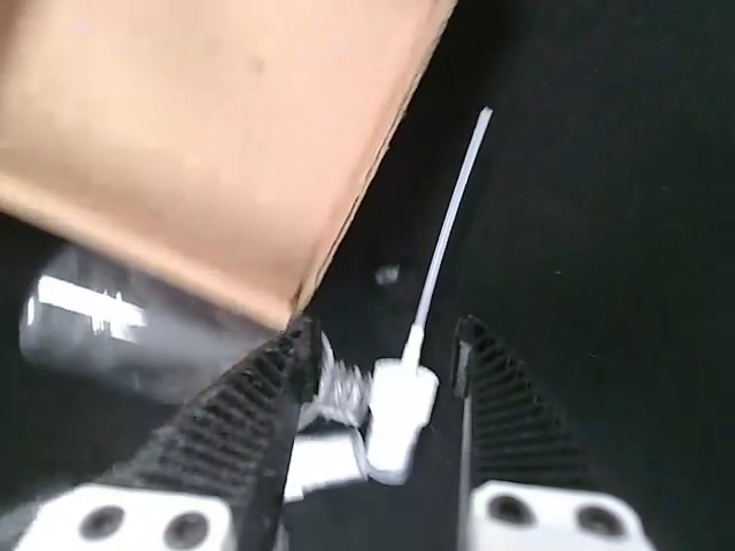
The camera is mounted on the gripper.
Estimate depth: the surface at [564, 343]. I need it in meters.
0.208
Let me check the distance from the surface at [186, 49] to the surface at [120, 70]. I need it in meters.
0.025
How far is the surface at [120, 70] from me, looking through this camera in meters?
0.191
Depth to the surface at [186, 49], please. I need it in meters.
0.191
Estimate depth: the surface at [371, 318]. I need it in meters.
0.202
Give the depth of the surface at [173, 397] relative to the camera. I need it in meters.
0.197
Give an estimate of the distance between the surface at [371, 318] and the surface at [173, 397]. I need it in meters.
0.080
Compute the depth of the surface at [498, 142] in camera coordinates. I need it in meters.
0.199
